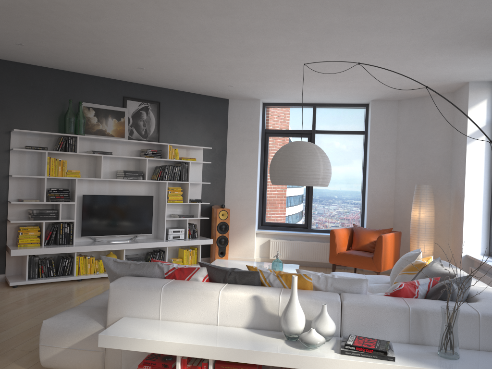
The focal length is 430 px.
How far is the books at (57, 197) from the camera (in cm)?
602.0
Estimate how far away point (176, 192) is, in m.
7.069
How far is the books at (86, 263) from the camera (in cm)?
613.5
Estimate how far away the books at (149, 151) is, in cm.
682.1
